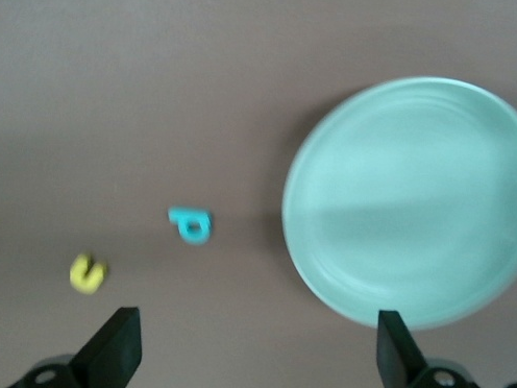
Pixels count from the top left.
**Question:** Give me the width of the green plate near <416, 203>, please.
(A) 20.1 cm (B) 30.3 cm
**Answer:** A

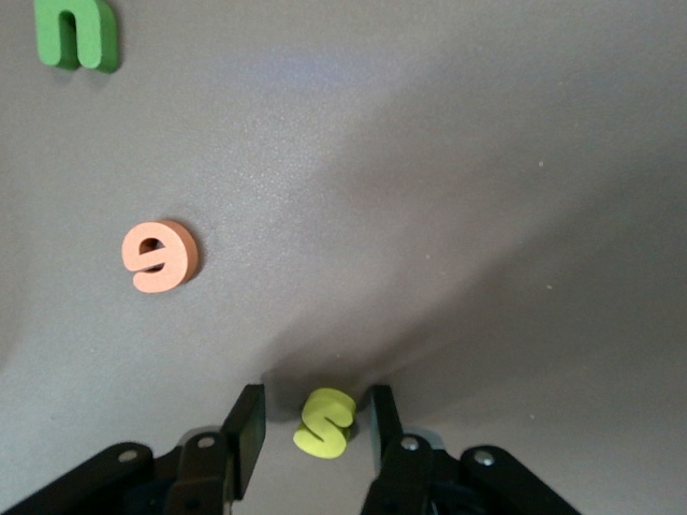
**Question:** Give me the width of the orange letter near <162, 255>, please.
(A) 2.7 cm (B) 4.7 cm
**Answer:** A

